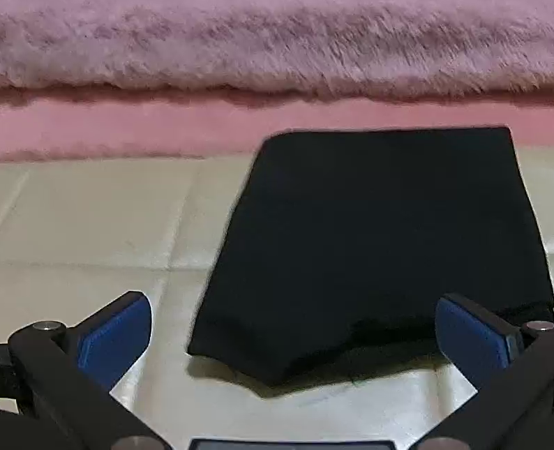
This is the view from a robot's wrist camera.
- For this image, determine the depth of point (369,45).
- Approx. 531 millimetres
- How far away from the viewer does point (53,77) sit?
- Approx. 558 millimetres
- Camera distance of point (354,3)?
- Approx. 530 millimetres
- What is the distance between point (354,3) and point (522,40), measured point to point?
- Approx. 198 millimetres
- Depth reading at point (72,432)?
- Approx. 67 millimetres
